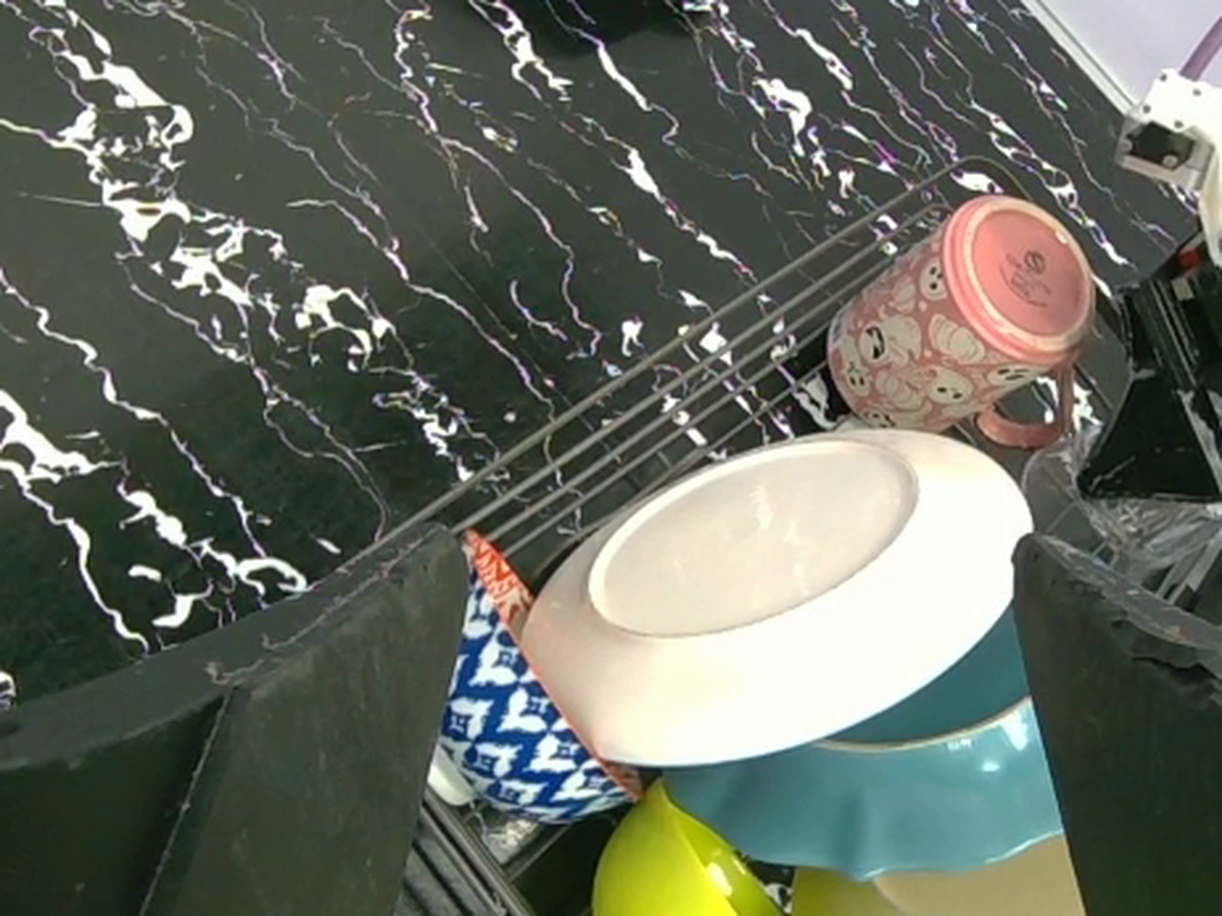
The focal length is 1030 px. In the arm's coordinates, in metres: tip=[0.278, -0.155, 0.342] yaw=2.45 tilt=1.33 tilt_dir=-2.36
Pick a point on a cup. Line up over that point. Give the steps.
Cup: at (964, 320)
Going straight down, the gripper lands at: (484, 745)
Gap right in the picture ≈ 0.188 m
Gap up in the picture ≈ 0.197 m
Picture right, in the arm's axes = (cos(yaw), sin(yaw)) = (cos(2.45), sin(2.45)) = (-0.770, 0.638)
Picture up, in the arm's axes = (-sin(yaw), cos(yaw)) = (-0.638, -0.770)
Move = gap right × picture right + gap up × picture up = 0.188 × (-0.770, 0.638) + 0.197 × (-0.638, -0.770) = (-0.270, -0.032) m
New position = tip + move = (0.278, -0.155) + (-0.270, -0.032) = (0.008, -0.187) m
Length of the move = √((-0.270)² + (-0.032)²) = 0.272 m
Lined up before moving (within 0.02 m)? 0.272 ≥ 0.02, so no
